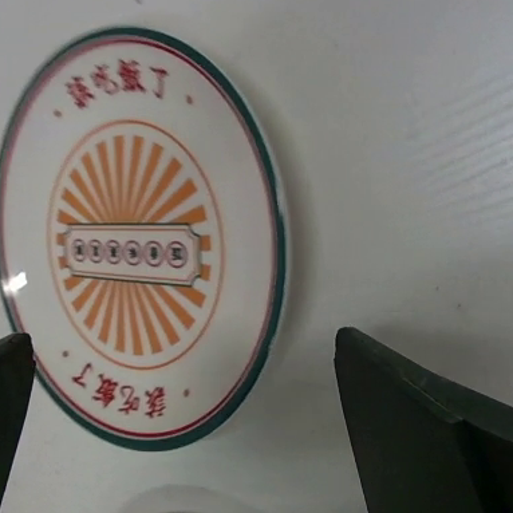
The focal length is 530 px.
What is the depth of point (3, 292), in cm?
29.0
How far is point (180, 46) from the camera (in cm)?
19.7
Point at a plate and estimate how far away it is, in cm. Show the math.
Location: (141, 232)
Endpoints: (139, 28), (139, 449)
Span in the image = 449 - 28 = 421 px
Real span ≈ 17.6 cm
Depth = focal length * real span / span in the image = 530 * 17.6 / 421 = 22.2 cm
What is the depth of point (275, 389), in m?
0.202
